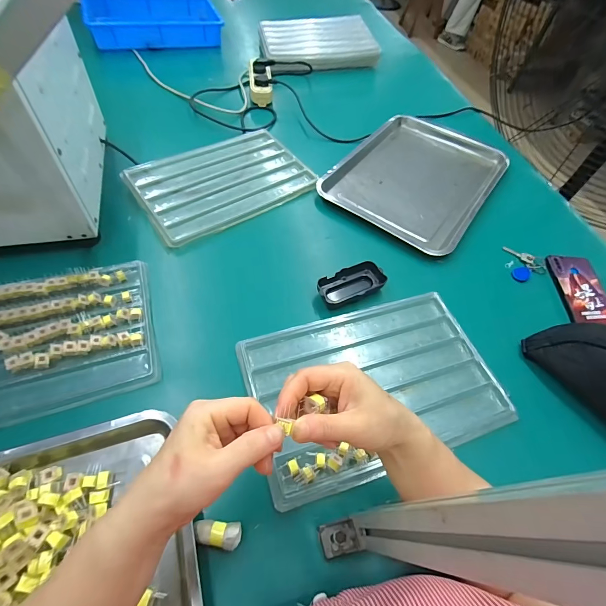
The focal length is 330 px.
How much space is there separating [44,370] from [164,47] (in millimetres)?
952

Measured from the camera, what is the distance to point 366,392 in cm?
26.1

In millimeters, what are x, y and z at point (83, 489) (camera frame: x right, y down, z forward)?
(-224, 190, 333)

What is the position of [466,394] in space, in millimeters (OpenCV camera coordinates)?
(221, 124, 444)

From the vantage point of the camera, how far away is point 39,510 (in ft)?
1.039

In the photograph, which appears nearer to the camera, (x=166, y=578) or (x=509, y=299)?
(x=166, y=578)

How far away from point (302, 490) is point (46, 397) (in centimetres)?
34.0

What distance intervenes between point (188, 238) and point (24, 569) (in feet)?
1.447

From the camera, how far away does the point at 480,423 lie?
42.1cm

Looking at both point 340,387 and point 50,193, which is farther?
point 50,193

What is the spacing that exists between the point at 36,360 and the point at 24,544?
0.196 metres

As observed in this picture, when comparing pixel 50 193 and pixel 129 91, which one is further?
pixel 129 91

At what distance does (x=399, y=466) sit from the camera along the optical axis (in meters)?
0.280

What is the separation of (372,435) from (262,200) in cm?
50.1

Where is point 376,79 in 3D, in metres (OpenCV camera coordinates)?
(0.217, -0.665, 0.972)

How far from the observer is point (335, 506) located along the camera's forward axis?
36.1 centimetres

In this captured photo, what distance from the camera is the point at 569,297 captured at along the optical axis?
53.4 cm

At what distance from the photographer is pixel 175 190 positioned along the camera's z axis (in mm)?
616

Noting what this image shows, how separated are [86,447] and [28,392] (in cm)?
11.0

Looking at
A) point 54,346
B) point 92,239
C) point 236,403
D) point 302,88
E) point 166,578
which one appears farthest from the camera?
point 302,88

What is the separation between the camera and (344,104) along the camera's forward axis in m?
0.935

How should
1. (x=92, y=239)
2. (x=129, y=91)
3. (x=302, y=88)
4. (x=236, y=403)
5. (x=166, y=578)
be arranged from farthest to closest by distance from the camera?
(x=302, y=88) > (x=129, y=91) > (x=92, y=239) > (x=166, y=578) > (x=236, y=403)

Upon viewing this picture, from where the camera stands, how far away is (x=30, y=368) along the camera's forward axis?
0.402 meters
